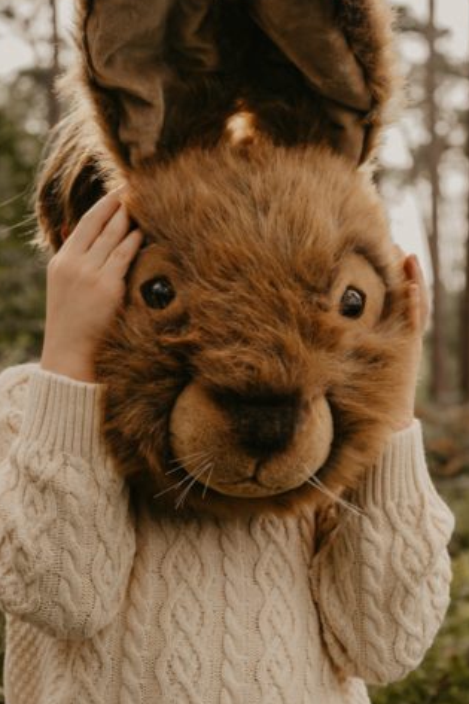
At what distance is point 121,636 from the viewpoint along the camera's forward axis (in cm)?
164

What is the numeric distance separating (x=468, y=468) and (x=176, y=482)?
29.3ft

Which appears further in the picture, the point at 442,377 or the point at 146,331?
the point at 442,377

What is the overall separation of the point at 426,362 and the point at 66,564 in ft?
98.3

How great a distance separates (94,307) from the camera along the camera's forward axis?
60.5 inches

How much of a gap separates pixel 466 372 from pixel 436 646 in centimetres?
938

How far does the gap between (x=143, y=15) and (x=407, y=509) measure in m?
0.93

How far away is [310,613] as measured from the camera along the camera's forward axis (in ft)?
5.67

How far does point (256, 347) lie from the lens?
4.52ft

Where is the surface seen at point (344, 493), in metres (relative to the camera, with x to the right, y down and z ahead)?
(0.19, 0.24, 1.70)

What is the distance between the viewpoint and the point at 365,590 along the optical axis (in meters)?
1.66

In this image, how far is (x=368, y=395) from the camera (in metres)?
1.49

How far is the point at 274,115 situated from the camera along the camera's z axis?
165 cm

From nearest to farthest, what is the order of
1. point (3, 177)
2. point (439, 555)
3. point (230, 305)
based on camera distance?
point (230, 305)
point (439, 555)
point (3, 177)

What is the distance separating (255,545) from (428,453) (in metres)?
7.03

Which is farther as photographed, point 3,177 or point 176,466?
point 3,177

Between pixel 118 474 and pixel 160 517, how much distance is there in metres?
0.14

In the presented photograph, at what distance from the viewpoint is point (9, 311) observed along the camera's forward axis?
9.92 meters

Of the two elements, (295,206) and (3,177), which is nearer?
(295,206)

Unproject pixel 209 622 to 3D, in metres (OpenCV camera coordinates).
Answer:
(-0.04, 0.44, 1.62)

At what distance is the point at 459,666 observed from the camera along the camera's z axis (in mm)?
3708

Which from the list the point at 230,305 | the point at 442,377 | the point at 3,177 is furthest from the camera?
the point at 442,377

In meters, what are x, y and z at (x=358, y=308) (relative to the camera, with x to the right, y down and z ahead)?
(0.19, -0.07, 1.52)
